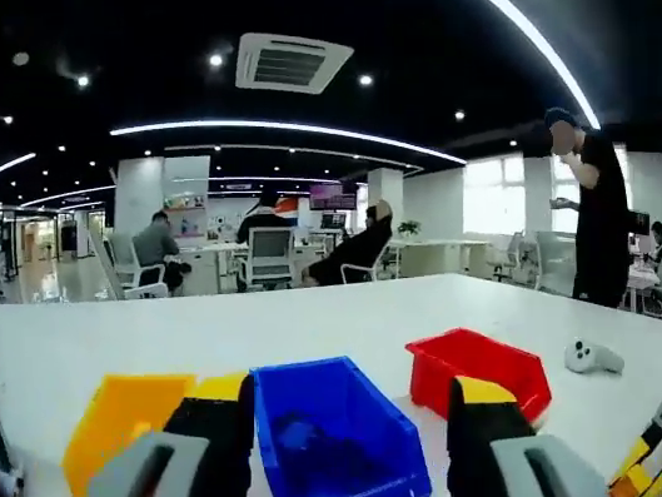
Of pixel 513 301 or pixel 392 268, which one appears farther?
pixel 392 268

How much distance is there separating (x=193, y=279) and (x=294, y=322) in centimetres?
255.5

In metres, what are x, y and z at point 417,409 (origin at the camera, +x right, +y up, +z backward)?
(0.108, -0.204, -0.280)

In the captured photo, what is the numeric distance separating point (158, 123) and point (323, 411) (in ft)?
12.74

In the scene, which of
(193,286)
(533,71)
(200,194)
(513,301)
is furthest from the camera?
(200,194)

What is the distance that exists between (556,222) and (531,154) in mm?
1192

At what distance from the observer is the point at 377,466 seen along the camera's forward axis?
0.18 meters

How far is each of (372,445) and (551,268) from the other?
167.4cm

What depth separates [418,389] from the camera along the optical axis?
0.29 m

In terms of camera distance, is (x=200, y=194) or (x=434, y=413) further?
(x=200, y=194)

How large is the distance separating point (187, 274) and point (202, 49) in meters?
2.30

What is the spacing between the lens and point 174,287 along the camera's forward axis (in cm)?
239.7

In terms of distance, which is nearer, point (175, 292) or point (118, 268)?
point (118, 268)

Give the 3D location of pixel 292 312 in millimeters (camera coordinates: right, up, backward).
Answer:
(-101, -164, -670)

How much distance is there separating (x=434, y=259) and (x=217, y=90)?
3.52 metres

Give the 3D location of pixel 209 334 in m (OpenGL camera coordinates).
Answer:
(-0.262, -0.183, -0.509)

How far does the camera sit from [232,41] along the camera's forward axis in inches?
65.61

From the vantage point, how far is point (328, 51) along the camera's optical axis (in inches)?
71.07

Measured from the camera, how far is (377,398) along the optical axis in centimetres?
21.1

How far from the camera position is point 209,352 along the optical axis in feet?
1.41

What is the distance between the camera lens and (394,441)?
17.3cm

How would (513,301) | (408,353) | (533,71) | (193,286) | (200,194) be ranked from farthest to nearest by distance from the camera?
1. (200,194)
2. (193,286)
3. (533,71)
4. (513,301)
5. (408,353)

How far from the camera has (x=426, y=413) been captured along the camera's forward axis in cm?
27.0
